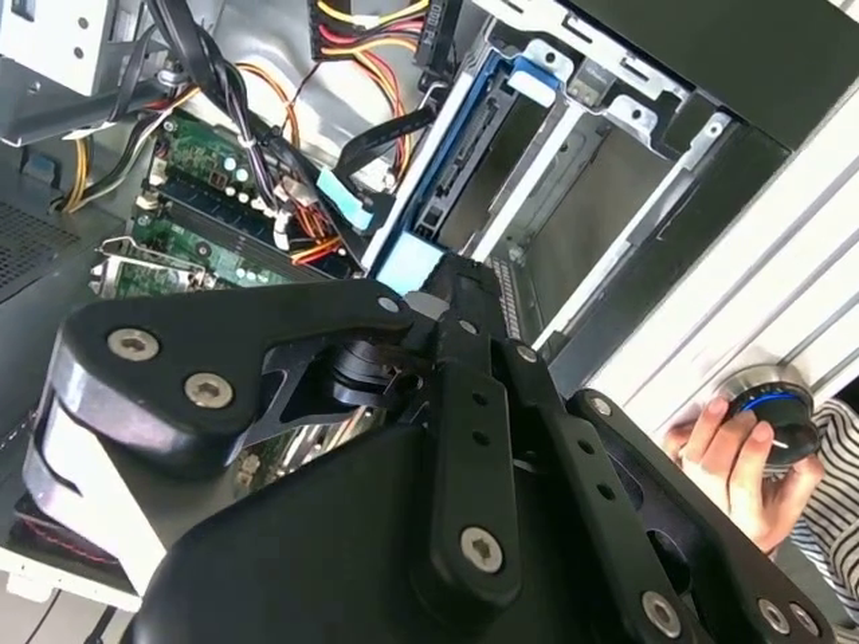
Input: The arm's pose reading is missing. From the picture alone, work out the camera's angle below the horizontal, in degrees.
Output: 60
